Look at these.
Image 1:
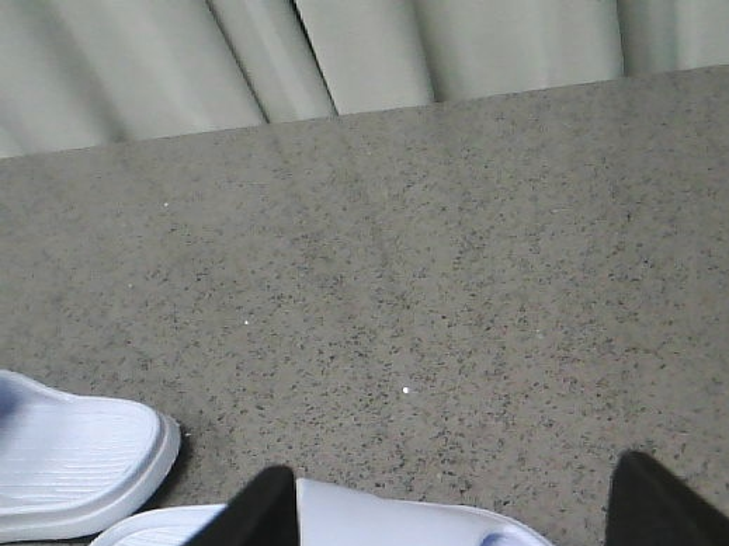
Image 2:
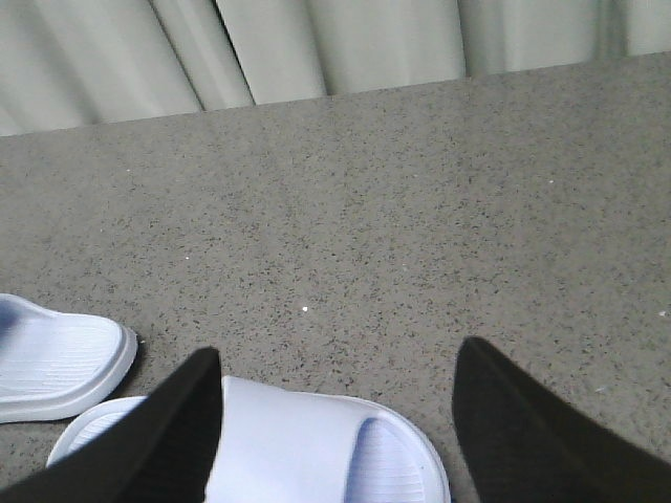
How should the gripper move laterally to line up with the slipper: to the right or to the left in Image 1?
Left

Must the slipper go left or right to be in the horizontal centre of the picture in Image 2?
Right

